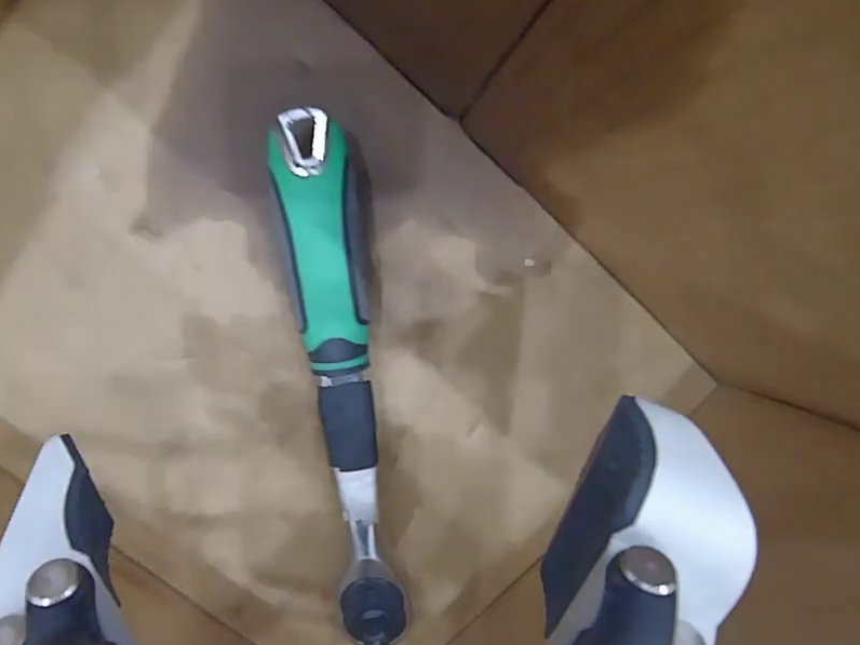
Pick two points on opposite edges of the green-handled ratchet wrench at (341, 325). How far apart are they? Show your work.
Real span ≈ 19.4 cm
Edge pixels: (306, 107), (393, 643)
Apparent span = √((393 − 306)² + (643 − 107)²) = 543 px
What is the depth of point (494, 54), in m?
0.125
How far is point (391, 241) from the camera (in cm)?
19.6
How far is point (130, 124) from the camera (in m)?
0.185
